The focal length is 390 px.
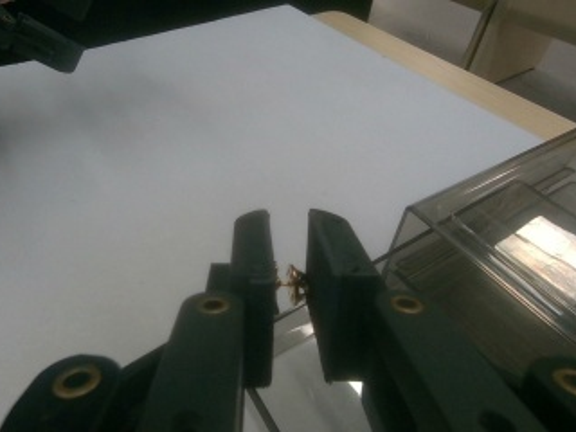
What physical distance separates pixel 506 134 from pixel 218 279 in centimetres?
38.1

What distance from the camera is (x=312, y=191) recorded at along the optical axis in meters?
0.308

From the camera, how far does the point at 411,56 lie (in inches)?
20.54

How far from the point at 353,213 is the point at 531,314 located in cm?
17.6

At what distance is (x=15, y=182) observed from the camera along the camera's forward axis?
0.290 metres

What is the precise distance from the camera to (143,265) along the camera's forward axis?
247 mm

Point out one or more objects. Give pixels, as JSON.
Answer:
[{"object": "box", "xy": [521, 261]}]

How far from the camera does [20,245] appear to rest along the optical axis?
250 millimetres

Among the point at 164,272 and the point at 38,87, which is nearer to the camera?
the point at 164,272

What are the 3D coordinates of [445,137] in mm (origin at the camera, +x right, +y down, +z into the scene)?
(143, -72, 371)

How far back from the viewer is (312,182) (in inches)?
12.45

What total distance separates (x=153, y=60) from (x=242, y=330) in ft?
1.491

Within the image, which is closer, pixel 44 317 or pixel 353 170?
pixel 44 317

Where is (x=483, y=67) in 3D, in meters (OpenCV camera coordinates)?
(0.835, -0.640, 1.755)

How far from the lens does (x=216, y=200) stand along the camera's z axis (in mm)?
294

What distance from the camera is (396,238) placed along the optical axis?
0.157m

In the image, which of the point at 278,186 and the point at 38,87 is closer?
the point at 278,186

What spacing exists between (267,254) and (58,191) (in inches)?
10.51
